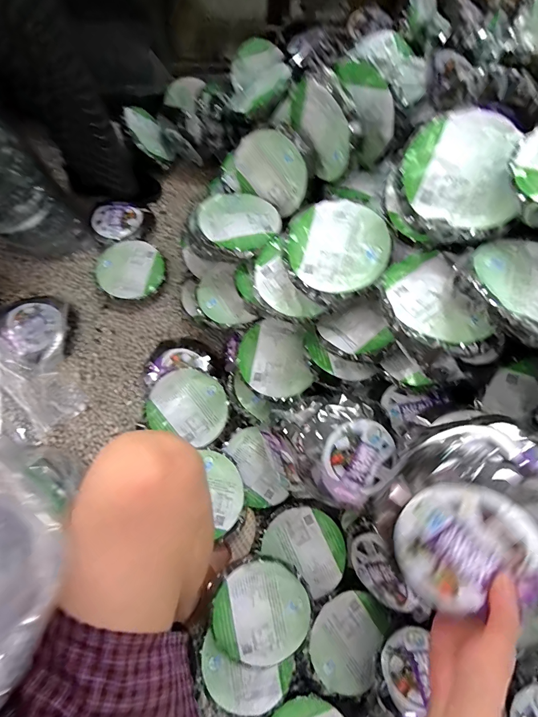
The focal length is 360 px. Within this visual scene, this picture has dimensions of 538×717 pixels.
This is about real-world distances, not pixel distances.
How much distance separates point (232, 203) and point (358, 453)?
1.678 ft

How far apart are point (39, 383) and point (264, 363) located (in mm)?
510

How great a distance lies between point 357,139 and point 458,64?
251 millimetres

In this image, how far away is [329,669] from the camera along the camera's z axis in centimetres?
58.3

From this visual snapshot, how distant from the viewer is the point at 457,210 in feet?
1.466

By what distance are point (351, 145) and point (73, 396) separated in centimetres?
73.9

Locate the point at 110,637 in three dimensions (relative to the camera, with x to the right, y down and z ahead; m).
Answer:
(-0.130, 0.229, 0.293)

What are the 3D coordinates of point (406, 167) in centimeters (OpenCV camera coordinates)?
(17.5, -24.5, 45.7)

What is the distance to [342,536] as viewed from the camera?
0.663 meters

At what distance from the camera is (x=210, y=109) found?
0.913 metres

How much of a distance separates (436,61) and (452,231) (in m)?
0.462

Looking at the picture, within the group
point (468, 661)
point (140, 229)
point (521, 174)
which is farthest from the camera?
point (140, 229)

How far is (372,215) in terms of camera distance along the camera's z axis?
1.846ft

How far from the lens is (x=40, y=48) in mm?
691

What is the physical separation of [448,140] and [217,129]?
0.672 m

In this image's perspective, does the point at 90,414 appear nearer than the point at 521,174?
No

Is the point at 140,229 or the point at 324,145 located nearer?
the point at 324,145

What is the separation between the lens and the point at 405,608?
0.554 meters

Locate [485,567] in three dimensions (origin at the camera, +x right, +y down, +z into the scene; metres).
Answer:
(0.187, 0.181, 0.309)

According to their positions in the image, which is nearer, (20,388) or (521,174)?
(521,174)

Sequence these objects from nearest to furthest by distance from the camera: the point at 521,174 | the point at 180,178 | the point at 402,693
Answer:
the point at 521,174 < the point at 402,693 < the point at 180,178

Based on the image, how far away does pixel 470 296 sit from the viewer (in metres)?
0.412

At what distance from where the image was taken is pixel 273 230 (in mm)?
680
